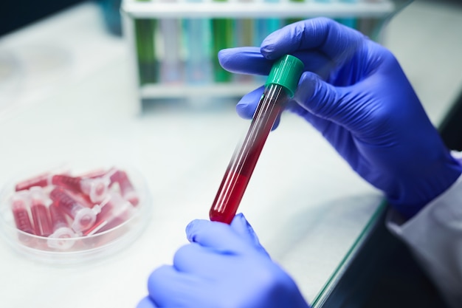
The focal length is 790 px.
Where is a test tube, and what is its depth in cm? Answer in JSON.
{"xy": [256, 137], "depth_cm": 44.9}
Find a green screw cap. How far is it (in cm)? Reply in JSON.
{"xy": [286, 73], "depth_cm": 44.4}
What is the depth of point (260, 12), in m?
0.581
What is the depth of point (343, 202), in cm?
53.7
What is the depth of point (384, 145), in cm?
50.4
